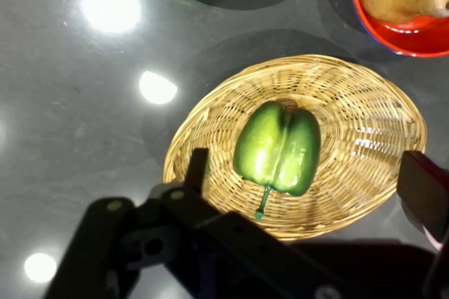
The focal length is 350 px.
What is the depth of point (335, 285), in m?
0.07
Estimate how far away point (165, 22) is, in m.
0.36
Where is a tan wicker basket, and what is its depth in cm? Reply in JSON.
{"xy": [370, 120], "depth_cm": 35.5}
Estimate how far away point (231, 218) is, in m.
0.10
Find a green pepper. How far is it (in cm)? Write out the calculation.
Location: (278, 143)
Edge pixels: (259, 107), (298, 196)
Span in pixels = sqrt((298 - 259)^2 + (196 - 107)^2) = 97 px
Physical span ≈ 8.7 cm
Depth = focal length * physical span / span in pixels = 350 * 8.7 / 97 = 31.4 cm
